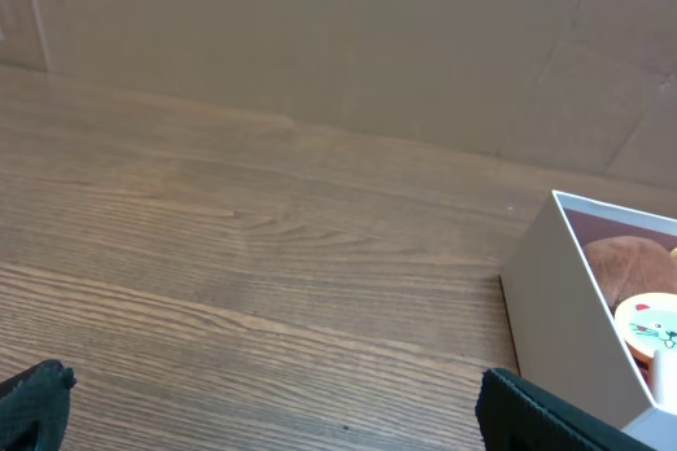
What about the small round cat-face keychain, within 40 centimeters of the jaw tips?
yes

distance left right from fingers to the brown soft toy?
right: 23.3 centimeters

